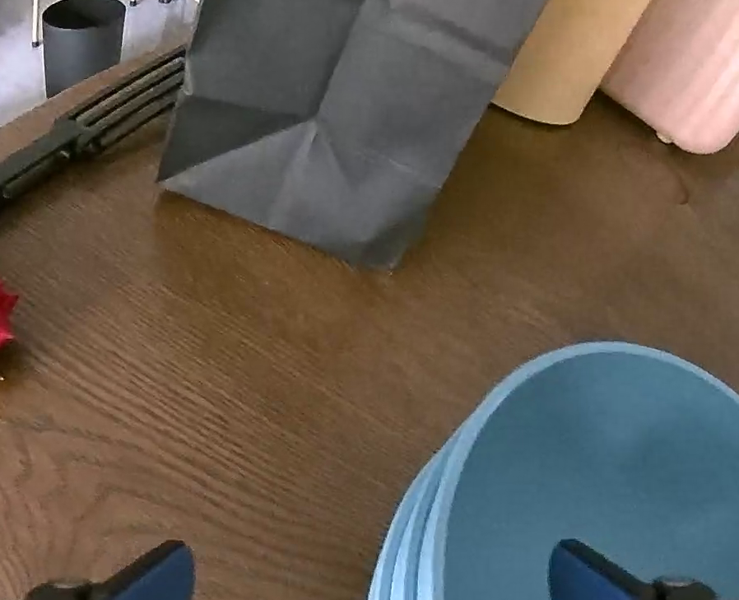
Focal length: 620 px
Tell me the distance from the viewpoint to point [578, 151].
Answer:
47.2 cm
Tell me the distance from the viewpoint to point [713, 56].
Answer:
46.2 cm
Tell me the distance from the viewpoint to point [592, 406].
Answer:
18.1 cm
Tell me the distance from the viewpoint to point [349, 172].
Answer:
28.0 cm
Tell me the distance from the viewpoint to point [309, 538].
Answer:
21.8 cm
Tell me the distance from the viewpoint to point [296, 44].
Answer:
24.1 cm
